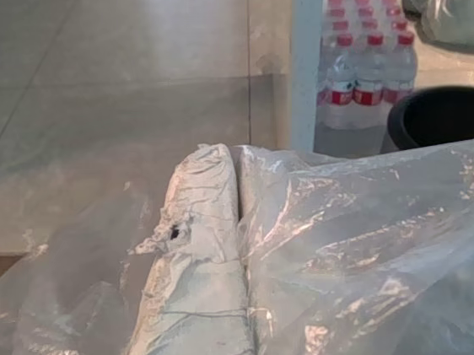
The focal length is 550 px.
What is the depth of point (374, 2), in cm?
124.3
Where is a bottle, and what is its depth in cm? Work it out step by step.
Position in the image: (342, 73)
Opposite edges: (338, 129), (343, 33)
Size in pixels = √((343 − 338)² + (129 − 33)²) = 96 px
Physical size ≈ 20.9 cm
Depth = focal length × physical size ÷ size in pixels = 550 × 20.9 ÷ 96 = 119.7 cm
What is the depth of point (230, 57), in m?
1.523
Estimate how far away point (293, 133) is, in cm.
82.5
